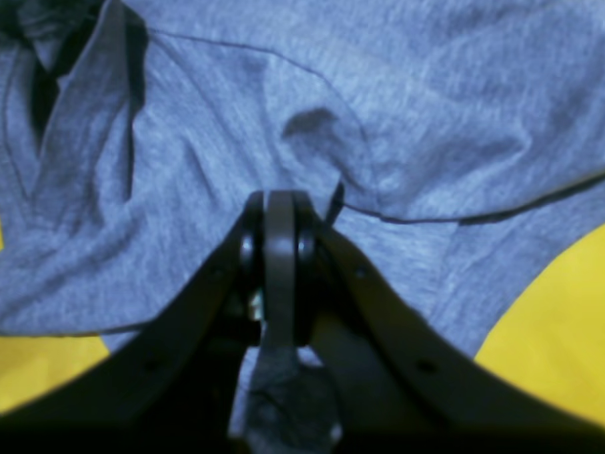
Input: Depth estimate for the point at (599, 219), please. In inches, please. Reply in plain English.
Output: The point at (599, 219) sits 5.9 in from the camera.
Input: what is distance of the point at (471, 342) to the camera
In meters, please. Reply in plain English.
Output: The point at (471, 342) is at a depth of 0.150 m.
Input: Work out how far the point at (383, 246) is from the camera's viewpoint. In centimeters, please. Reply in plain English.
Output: The distance between the lens and the point at (383, 246) is 15.3 cm.
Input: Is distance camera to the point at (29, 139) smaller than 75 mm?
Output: Nope
